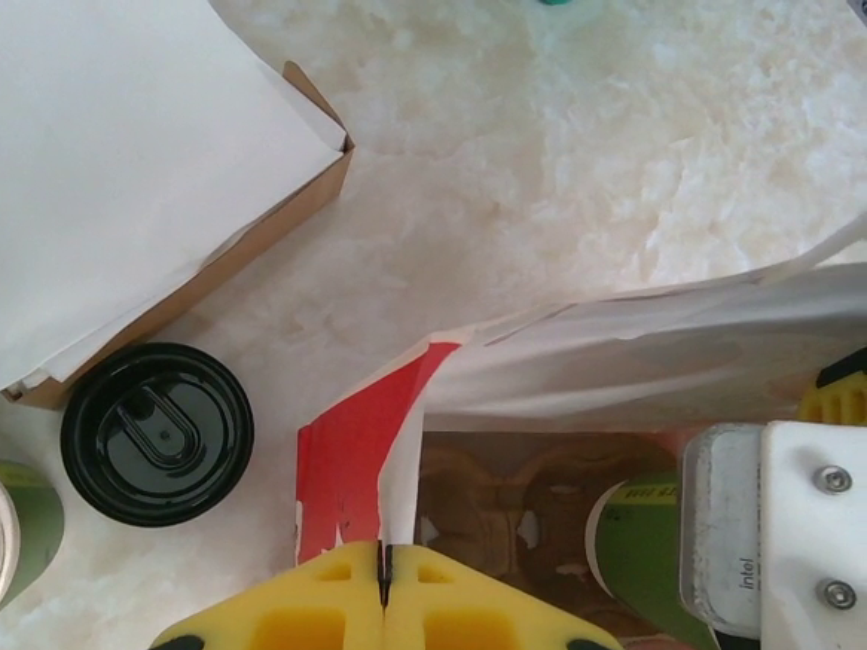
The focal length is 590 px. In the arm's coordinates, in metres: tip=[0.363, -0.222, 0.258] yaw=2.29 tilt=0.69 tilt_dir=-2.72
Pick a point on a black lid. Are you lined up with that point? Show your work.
Black lid: pixel (158, 420)
Spot straight below the gripper: (283, 506)
Error right in the image: about -0.067 m
Error up in the image: about 0.044 m
Image right, in the arm's axes = (cos(yaw), sin(yaw)) = (cos(2.29), sin(2.29)) = (-0.659, 0.752)
Image up, in the arm's axes = (-sin(yaw), cos(yaw)) = (-0.752, -0.659)
Move = error right * image right + error up * image up = -0.067 * (-0.659, 0.752) + 0.044 * (-0.752, -0.659) = (0.011, -0.079) m
Goal = tip + move = (0.363, -0.222) + (0.011, -0.079) = (0.374, -0.301) m
Distance to move = sqrt(0.011^2 + (-0.079)^2) = 0.080 m
Lined up (within 0.02 m)? 0.080 >= 0.02, so no
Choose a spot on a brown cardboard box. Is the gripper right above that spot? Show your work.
Brown cardboard box: pixel (323, 189)
Spot straight below the gripper: (283, 506)
Error right in the image: about 0.013 m
Error up in the image: about 0.174 m
Image right, in the arm's axes = (cos(yaw), sin(yaw)) = (cos(2.29), sin(2.29)) = (-0.659, 0.752)
Image up, in the arm's axes = (-sin(yaw), cos(yaw)) = (-0.752, -0.659)
Move = error right * image right + error up * image up = 0.013 * (-0.659, 0.752) + 0.174 * (-0.752, -0.659) = (-0.139, -0.105) m
Goal = tip + move = (0.363, -0.222) + (-0.139, -0.105) = (0.224, -0.327) m
Distance to move = sqrt((-0.139)^2 + (-0.105)^2) = 0.174 m
Lined up (within 0.02 m)? 0.174 >= 0.02, so no
